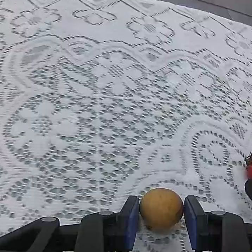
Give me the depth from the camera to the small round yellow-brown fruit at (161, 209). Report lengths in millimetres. 143 millimetres
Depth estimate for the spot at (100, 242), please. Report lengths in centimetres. 8.2 centimetres
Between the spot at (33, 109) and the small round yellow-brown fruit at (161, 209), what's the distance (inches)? 5.2 inches
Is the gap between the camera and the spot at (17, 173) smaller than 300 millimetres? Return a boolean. true
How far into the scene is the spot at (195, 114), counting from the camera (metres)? 0.236 metres
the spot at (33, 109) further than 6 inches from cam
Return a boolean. true
